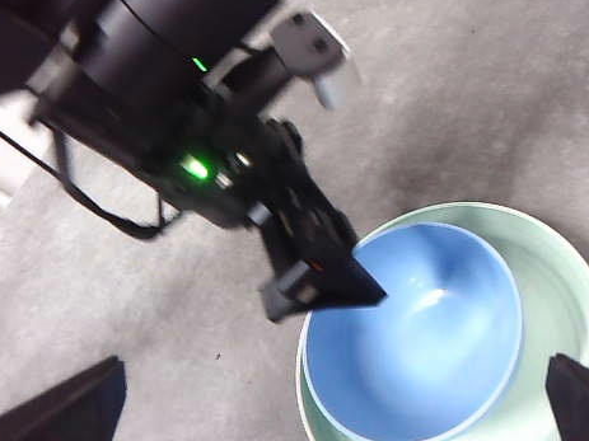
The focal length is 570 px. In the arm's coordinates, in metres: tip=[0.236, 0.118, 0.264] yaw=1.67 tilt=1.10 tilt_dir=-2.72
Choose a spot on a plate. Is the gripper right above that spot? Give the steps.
Plate: at (527, 434)
Where the gripper would land: below the picture
Offset right in the picture: about -0.016 m
Offset up in the picture: about 0.056 m
Picture right, in the arm's axes = (cos(yaw), sin(yaw)) = (cos(1.67), sin(1.67)) = (-0.099, 0.995)
Picture up, in the arm's axes = (-sin(yaw), cos(yaw)) = (-0.995, -0.099)
Move = offset right * picture right + offset up * picture up = -0.016 * (-0.099, 0.995) + 0.056 * (-0.995, -0.099) = (-0.054, -0.021) m
Goal = tip + move = (0.236, 0.118) + (-0.054, -0.021) = (0.182, 0.097) m
Length of the move = sqrt((-0.054)^2 + (-0.021)^2) = 0.058 m
Lined up (within 0.02 m)? 0.058 >= 0.02, so no
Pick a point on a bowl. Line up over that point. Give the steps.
Bowl: at (415, 339)
Where the gripper would land: below the picture
Offset right in the picture: about -0.073 m
Offset up in the picture: about 0.123 m
Picture right, in the arm's axes = (cos(yaw), sin(yaw)) = (cos(1.67), sin(1.67)) = (-0.099, 0.995)
Picture up, in the arm's axes = (-sin(yaw), cos(yaw)) = (-0.995, -0.099)
Move = offset right * picture right + offset up * picture up = -0.073 * (-0.099, 0.995) + 0.123 * (-0.995, -0.099) = (-0.115, -0.085) m
Goal = tip + move = (0.236, 0.118) + (-0.115, -0.085) = (0.121, 0.033) m
Length of the move = sqrt((-0.115)^2 + (-0.085)^2) = 0.143 m
Lined up to begin with (within 0.02 m)? 0.143 >= 0.02, so no
